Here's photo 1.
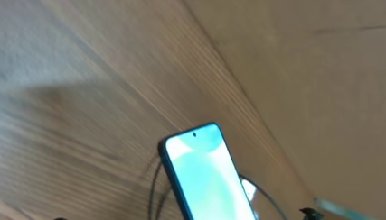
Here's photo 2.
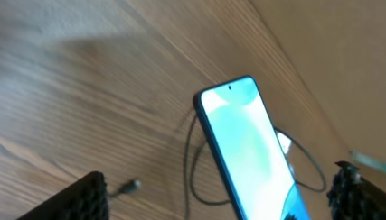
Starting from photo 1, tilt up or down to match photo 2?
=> down
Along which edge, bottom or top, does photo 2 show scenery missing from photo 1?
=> bottom
